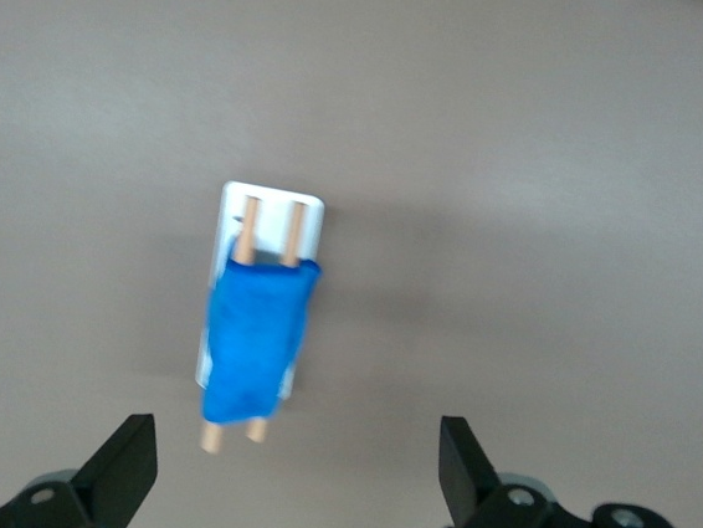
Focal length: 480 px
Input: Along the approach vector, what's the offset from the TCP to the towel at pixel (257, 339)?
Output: Roughly 273 millimetres ahead of the tips.
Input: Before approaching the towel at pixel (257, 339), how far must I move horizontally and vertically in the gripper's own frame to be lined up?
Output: Move 54 millimetres to the left and 31 millimetres down.
